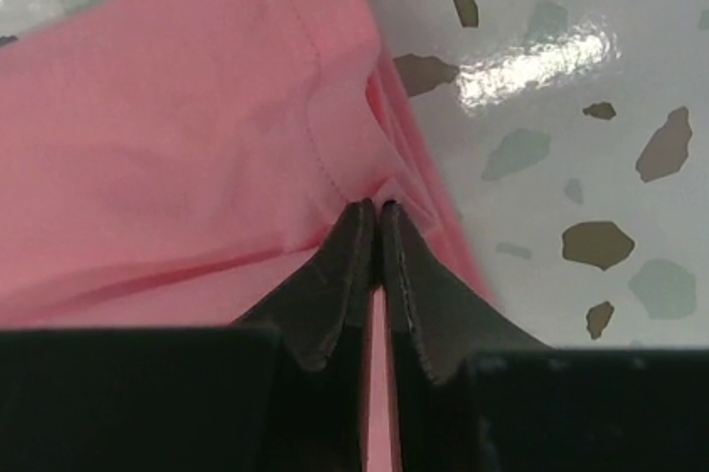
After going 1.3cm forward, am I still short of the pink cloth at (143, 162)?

yep

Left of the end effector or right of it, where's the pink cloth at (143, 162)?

left

